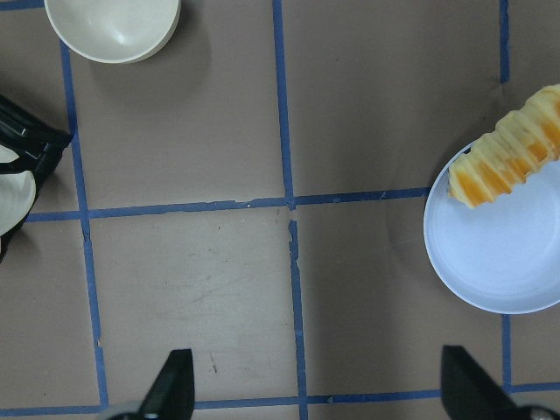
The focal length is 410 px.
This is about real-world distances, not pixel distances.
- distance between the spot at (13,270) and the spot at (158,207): 19.2 cm
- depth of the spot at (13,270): 48.0 cm
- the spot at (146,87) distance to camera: 45.6 cm
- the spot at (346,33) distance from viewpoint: 44.5 cm
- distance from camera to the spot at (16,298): 48.3 cm
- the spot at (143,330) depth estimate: 48.3 cm
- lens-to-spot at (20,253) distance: 47.8 cm
